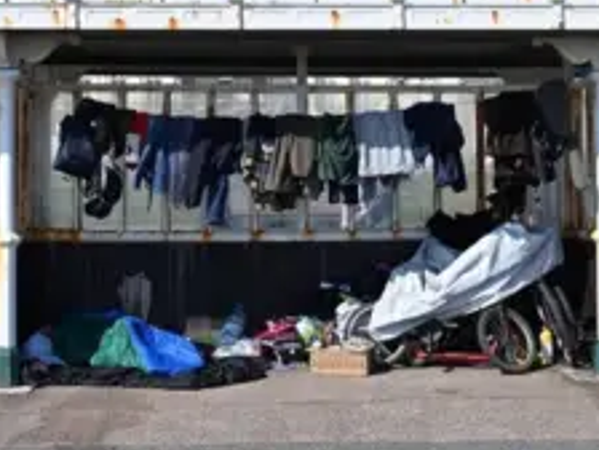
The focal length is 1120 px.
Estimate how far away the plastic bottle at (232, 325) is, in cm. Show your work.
Edge pixels: (236, 305), (229, 345)
Real size ≈ 37.5 cm
Apparent size = √((236 − 229)² + (345 − 305)²) = 41 px
Depth = focal length × real size / apparent size = 1120 × 37.5 / 41 = 1024.4 cm
